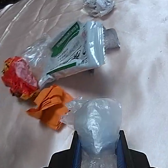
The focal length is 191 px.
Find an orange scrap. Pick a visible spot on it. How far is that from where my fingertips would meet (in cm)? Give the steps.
Where the fingertips would meet: pixel (98, 143), depth ≈ 12.9 cm
Orange scrap: pixel (51, 107), depth ≈ 19.2 cm
Forward = object depth - fingertip depth = 19.2 - 12.9 = 6.3 cm
Right of the fingertips ≈ -4.8 cm
Down from the fingertips ≈ -2.0 cm
Total distance = √(forward² + right² + down²) = √(6.3² + (-4.8)² + (-2.0)²) = 8.2 cm
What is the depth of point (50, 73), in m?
0.209
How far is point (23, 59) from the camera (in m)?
0.210
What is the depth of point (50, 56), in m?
0.213
